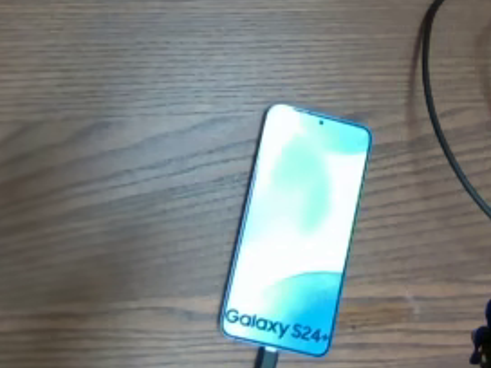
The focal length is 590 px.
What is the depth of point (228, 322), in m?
0.382
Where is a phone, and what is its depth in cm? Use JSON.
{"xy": [287, 266], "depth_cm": 38.9}
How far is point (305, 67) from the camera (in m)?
0.414
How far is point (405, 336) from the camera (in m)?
0.400
